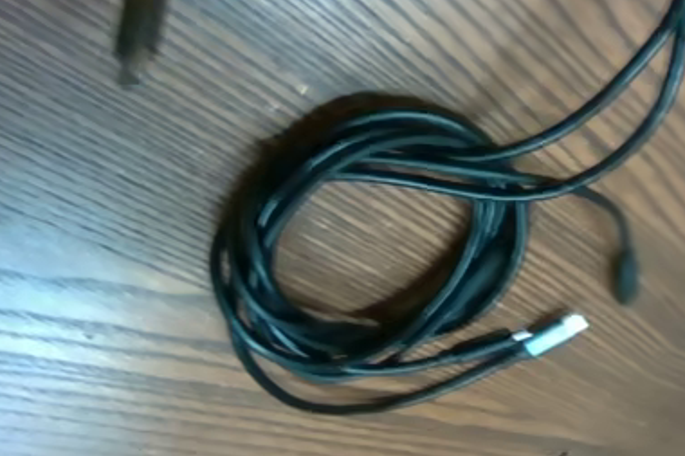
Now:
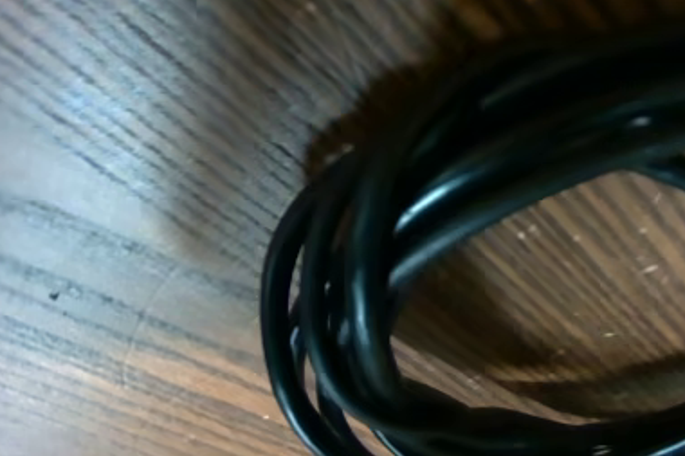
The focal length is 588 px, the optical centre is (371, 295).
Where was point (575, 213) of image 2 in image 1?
[340, 207]
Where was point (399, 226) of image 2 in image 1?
[262, 226]
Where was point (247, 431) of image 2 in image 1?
[215, 400]
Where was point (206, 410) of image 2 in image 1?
[187, 391]
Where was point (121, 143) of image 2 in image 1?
[122, 233]
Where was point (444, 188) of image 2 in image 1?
[275, 205]
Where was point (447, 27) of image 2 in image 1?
[257, 145]
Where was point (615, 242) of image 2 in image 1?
[365, 216]
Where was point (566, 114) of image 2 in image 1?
[312, 164]
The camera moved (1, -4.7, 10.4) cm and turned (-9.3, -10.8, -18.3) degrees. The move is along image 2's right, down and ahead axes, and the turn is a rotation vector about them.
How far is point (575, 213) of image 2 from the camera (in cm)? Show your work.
Same point in image 1: (340, 207)
Lens distortion: small
Corrected for the turn = (340, 207) rotated by (9.3, 10.8, 18.3) degrees = (497, 118)
Disparity in y = 118 − 213 = -95 px
Pixels from centre = 118 − 295 = -177 px
Depth = (focal length × move down − pixels from centre × move ahead) ÷ disparity = (588 × (-4.7) − (-177) × 10.4) ÷ (-95) = (-2763.6 − (-1840.8)) ÷ (-95) = -922.8 ÷ (-95) = 9.7 cm
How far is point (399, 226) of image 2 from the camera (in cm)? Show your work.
Same point in image 1: (262, 226)
Lens distortion: small
Corrected for the turn = (262, 226) rotated by (9.3, 10.8, 18.3) degrees = (414, 115)
Disparity in y = 115 − 226 = -111 px
Pixels from centre = 115 − 295 = -180 px
Depth = (focal length × move down − pixels from centre × move ahead) ÷ disparity = (588 × (-4.7) − (-180) × 10.4) ÷ (-111) = (-2763.6 − (-1872)) ÷ (-111) = -891.6 ÷ (-111) = 8.0 cm
